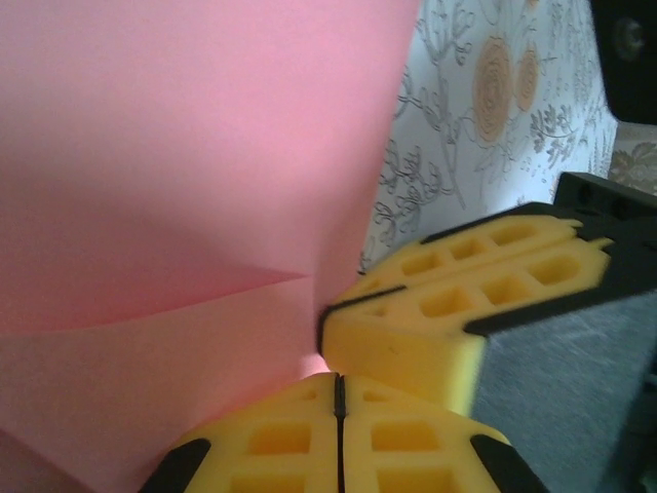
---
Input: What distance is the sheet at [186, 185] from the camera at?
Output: ~66 mm
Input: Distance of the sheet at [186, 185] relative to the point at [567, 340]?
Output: ~72 mm
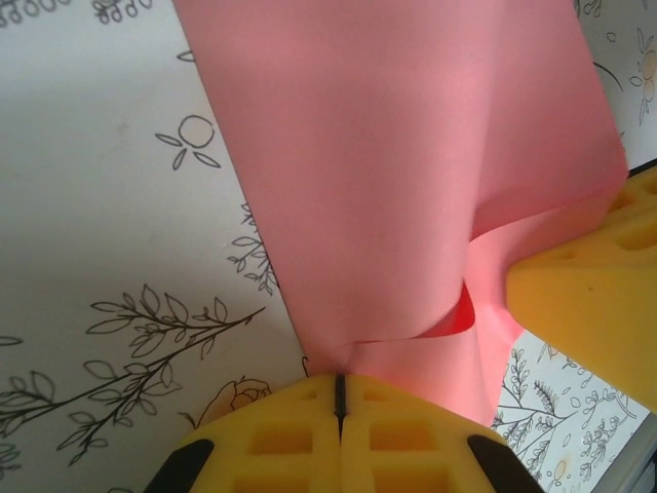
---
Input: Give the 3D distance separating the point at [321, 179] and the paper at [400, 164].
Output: ~17 mm
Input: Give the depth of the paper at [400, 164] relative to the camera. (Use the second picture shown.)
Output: ~84 mm
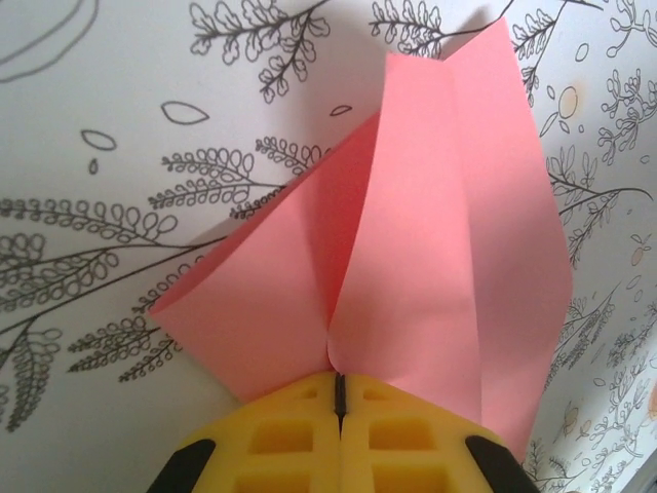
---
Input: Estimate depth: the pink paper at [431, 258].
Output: ~99 mm
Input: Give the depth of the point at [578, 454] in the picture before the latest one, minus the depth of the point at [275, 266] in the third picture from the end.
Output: 97 mm
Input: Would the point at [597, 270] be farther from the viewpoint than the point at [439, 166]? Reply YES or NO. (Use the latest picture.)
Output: YES
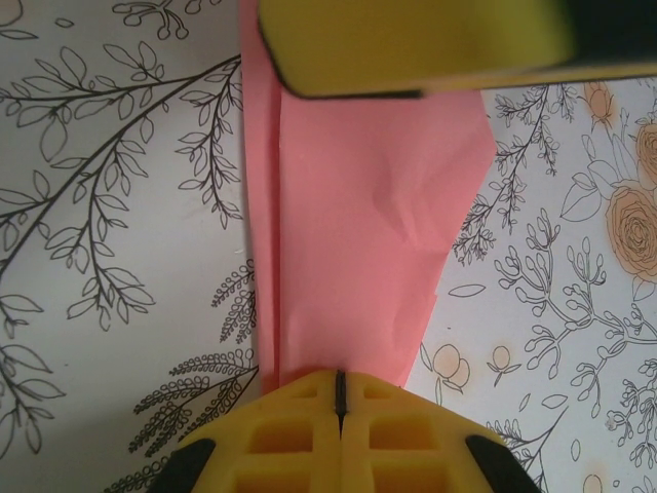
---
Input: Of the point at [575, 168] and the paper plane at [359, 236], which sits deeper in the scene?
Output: the point at [575, 168]
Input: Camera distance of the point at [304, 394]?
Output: ~80 mm
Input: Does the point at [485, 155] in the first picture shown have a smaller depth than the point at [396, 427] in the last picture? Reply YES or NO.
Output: NO
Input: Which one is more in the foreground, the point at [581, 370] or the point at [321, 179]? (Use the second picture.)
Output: the point at [321, 179]
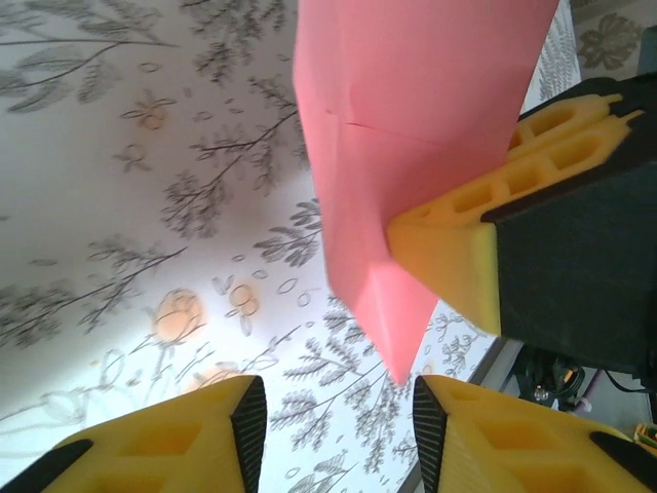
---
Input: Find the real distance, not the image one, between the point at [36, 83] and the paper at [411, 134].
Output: ~108 mm
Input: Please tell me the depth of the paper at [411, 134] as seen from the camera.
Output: ~107 mm
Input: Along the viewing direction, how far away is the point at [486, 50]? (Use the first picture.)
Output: ~143 mm
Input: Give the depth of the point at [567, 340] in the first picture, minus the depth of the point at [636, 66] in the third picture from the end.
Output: -58 mm
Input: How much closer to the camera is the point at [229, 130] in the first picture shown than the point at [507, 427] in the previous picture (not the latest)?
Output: 46 mm
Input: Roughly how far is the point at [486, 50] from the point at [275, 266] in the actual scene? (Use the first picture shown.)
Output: ~116 mm
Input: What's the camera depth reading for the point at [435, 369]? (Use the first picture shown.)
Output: ~77 mm
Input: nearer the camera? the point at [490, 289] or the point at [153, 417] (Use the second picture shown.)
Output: the point at [153, 417]
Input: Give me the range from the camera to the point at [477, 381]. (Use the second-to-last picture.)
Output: ~115 mm
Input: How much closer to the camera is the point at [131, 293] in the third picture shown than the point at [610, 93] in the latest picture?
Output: 31 mm
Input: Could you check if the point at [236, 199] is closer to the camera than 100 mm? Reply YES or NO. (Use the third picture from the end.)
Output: YES
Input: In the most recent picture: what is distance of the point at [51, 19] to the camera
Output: ~118 mm
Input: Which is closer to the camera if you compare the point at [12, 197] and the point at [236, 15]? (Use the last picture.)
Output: the point at [12, 197]
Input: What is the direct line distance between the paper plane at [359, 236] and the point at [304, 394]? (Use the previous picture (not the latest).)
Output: ~41 mm
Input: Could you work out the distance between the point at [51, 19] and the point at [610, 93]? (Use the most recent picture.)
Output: ~156 mm
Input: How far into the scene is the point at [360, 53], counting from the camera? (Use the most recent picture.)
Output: ~98 mm
